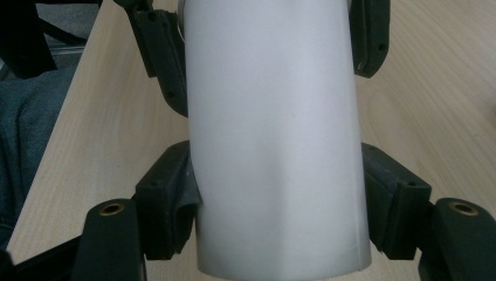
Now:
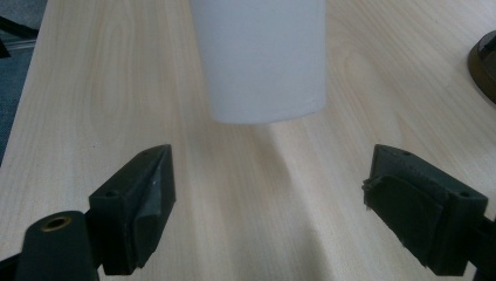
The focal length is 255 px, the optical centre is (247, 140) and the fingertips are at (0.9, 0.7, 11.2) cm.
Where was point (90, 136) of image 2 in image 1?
[116, 156]
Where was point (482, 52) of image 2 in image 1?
out of view
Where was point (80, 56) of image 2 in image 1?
[115, 78]
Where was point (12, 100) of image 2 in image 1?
[52, 110]
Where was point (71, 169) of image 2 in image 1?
[95, 186]
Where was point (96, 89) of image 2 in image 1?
[126, 110]
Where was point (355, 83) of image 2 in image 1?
[376, 124]
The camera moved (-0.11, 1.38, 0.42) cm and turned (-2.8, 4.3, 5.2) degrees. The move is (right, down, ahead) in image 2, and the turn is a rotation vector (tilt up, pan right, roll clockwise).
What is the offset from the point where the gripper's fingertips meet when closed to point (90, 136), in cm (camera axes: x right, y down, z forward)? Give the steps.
Match in image 1: (116, 156)
Lens distortion: small
With the camera's turn undone = (116, 156) rotated by (2.8, -4.3, -5.2) degrees = (93, 157)
Parallax in y = 157 - 136 = 21 px
Pixels from centre = 157 - 140 = 17 px
Depth = (focal length × move down - pixels from centre × move ahead) / parallax = (255 × 1.38 - 17 × 0.42) / 21 = (351.9 - 7.14) / 21 = 344.76 / 21 = 16.4 cm
Right of the camera = (x - centre x) × depth / focal length = (90 - 247) × 16.4 / 255 = -10.1 cm
Down from the camera = (y - centre y) × depth / focal length = (136 - 140) × 16.4 / 255 = -0.3 cm
From the fingertips = (right, down, depth) - fingertips = (-10.1, -0.3, 16.4) - (0.9, 0.7, 11.2) = (-11.0, -1.0, 5.2) cm
Between the fingers? no
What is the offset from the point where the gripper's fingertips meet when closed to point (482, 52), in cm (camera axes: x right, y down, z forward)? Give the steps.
Match in image 1: out of view, so can't triangulate
Estimated depth ≈ 19.6 cm
Right of the camera ≈ 18.2 cm
Down from the camera ≈ -6.9 cm
From the fingertips = (right, down, depth) - fingertips = (18.2, -6.9, 19.6) - (0.9, 0.7, 11.2) = (17.3, -7.6, 8.4) cm
Between the fingers? no
